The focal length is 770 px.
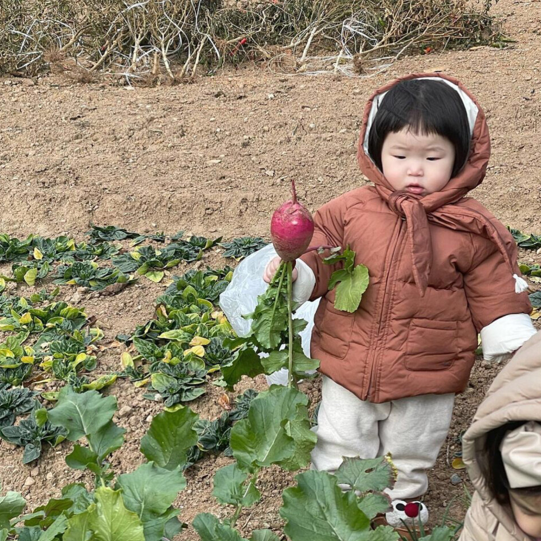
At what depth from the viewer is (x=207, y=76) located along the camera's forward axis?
6145mm

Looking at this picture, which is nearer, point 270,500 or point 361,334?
point 361,334

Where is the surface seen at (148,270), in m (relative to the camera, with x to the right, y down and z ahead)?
(-0.60, 0.00, 3.74)

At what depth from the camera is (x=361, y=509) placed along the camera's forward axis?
1.86 m

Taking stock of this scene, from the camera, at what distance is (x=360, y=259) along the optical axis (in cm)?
207

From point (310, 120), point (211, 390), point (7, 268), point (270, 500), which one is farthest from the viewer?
point (310, 120)

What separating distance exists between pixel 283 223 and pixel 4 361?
1.71m

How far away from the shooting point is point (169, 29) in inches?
258

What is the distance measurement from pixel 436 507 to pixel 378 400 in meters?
0.55

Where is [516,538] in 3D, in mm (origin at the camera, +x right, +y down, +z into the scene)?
(491, 534, 1528)

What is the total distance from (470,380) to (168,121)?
308 centimetres

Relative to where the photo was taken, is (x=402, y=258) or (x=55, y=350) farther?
(x=55, y=350)

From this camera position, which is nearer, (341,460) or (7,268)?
(341,460)

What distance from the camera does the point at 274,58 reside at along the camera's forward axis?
6252mm

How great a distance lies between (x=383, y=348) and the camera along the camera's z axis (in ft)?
6.70

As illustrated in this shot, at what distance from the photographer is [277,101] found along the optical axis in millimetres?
5449

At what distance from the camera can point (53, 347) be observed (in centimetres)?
315

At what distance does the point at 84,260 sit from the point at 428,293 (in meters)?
2.29

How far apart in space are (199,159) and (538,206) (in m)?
2.02

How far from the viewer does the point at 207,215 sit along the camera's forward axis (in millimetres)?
4254

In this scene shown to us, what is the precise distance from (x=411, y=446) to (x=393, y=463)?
0.10m

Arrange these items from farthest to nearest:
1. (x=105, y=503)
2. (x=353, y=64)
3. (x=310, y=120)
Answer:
(x=353, y=64) > (x=310, y=120) > (x=105, y=503)

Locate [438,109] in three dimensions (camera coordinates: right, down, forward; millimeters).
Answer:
(427, -408, 1944)
